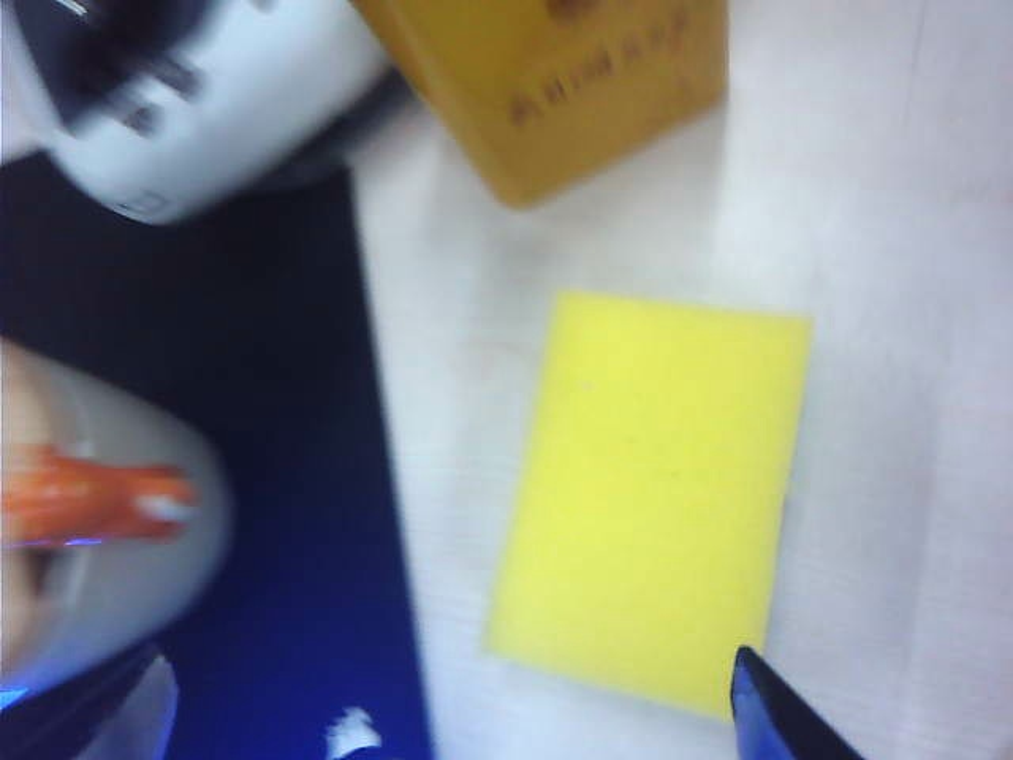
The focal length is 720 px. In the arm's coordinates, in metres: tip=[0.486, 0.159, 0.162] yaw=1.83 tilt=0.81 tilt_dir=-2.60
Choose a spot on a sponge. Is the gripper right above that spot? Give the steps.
Sponge: at (638, 570)
Where the gripper would land: (585, 604)
Error right in the picture ~ 0.013 m
Error up in the picture ~ 0.009 m
Picture right, in the arm's axes = (cos(yaw), sin(yaw)) = (cos(1.83), sin(1.83)) = (-0.256, 0.967)
Picture up, in the arm's axes = (-sin(yaw), cos(yaw)) = (-0.967, -0.256)
Move = error right * picture right + error up * picture up = 0.013 * (-0.256, 0.967) + 0.009 * (-0.967, -0.256) = (-0.012, 0.010) m
Goal = tip + move = (0.486, 0.159) + (-0.012, 0.010) = (0.474, 0.169) m
Length of the move = sqrt((-0.012)**2 + 0.010**2) = 0.016 m
Lined up (within 0.02 m)? 0.016 < 0.02, so yes
